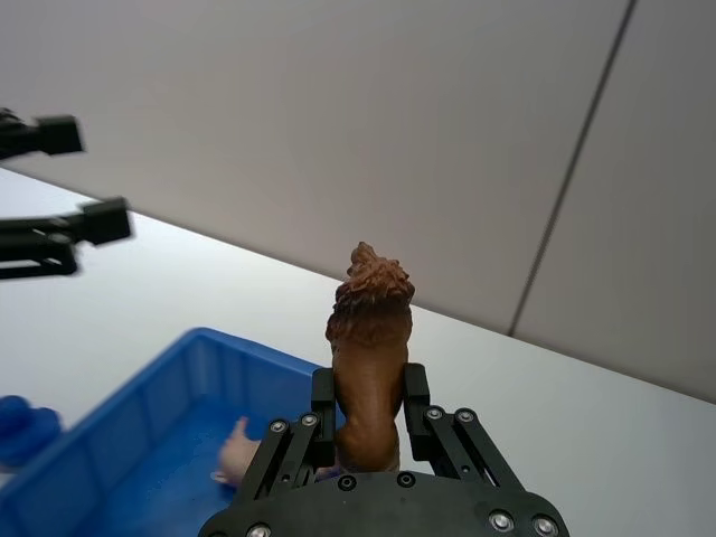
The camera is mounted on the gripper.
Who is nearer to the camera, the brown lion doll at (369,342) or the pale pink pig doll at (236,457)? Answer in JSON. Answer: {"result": "brown lion doll"}
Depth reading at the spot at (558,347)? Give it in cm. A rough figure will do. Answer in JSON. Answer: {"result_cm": 51}
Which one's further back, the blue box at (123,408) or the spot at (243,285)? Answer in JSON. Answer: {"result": "spot at (243,285)"}
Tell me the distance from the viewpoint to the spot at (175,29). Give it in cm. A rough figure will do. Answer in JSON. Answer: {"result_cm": 54}
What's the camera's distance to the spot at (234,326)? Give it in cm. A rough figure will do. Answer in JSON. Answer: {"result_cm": 49}
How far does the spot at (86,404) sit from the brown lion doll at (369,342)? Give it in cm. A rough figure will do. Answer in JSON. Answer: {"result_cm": 34}
